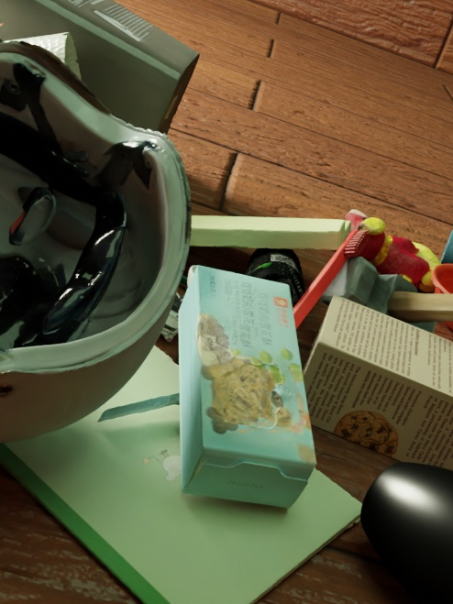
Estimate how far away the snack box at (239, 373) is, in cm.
57.7
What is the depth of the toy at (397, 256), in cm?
95.9
